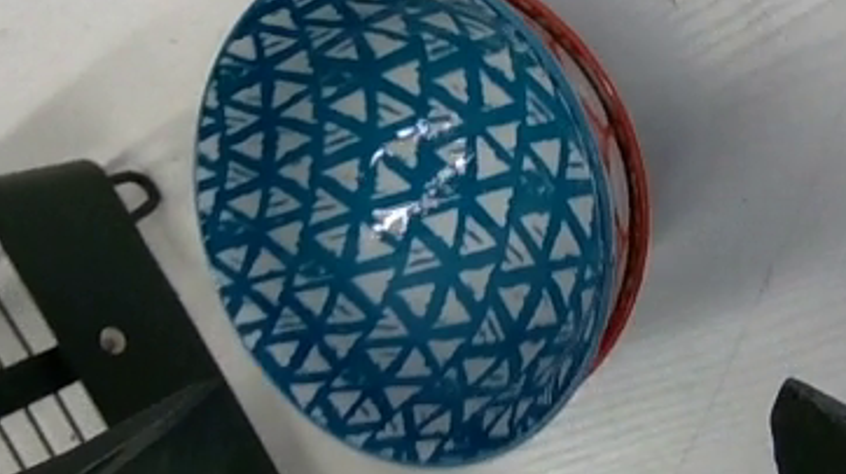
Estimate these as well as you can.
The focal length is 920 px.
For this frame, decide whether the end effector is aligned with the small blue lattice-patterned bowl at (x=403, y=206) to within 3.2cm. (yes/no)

No

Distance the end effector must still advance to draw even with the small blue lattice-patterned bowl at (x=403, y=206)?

8.7cm

